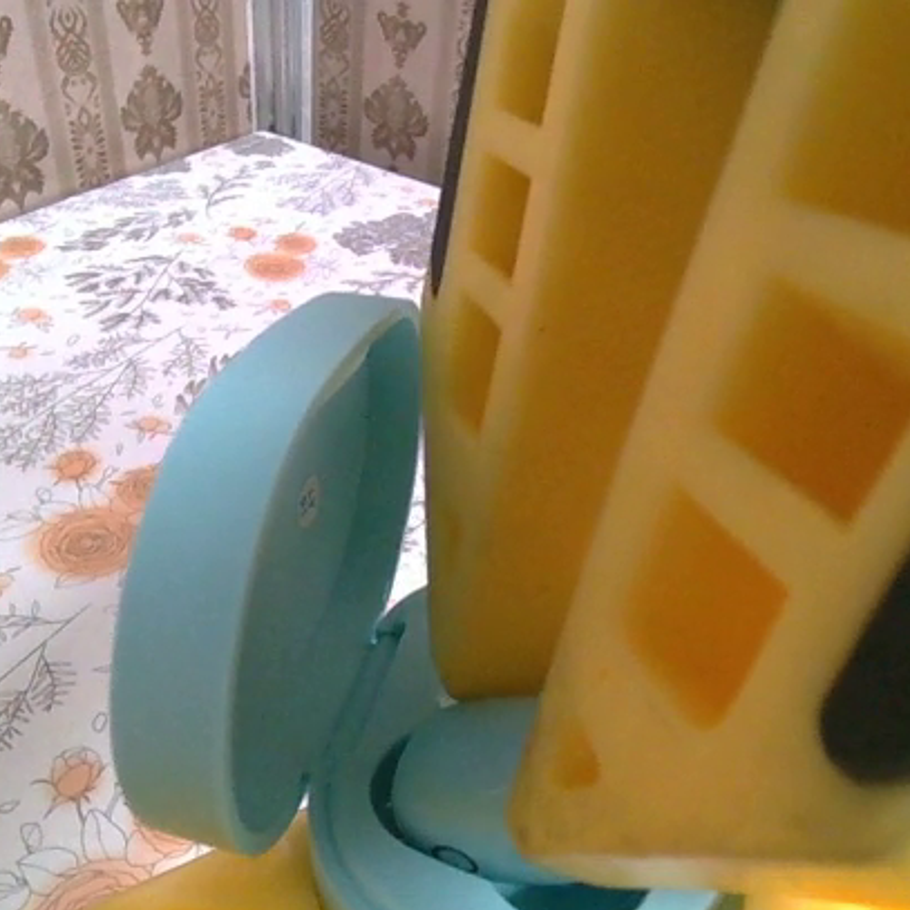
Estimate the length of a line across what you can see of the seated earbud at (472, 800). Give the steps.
Real size ≈ 1.5 cm
Edge pixels: (453, 707), (489, 880)
Apparent size = sqrt((489 - 453)^2 + (880 - 707)^2) = 177 px
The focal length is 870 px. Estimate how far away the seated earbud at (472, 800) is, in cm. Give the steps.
Depth = focal length * real size / apparent size = 870 * 1.5 / 177 = 7.4 cm
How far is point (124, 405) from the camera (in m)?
0.451
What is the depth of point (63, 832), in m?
0.281
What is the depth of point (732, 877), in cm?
4.0
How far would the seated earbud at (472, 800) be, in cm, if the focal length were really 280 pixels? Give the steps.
Depth = focal length * real size / apparent size = 280 * 1.5 / 177 = 2.4 cm
